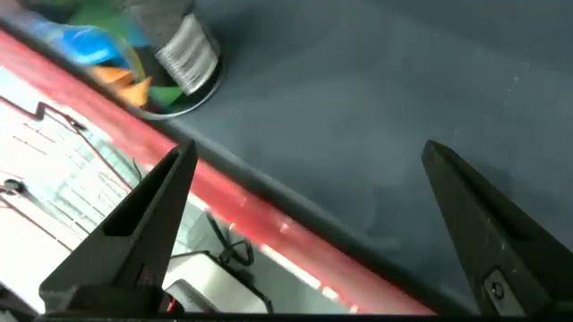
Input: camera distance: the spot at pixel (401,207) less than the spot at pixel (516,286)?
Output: nope
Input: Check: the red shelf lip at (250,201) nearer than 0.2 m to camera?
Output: yep
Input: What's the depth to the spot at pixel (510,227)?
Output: I'd estimate 0.080 m.
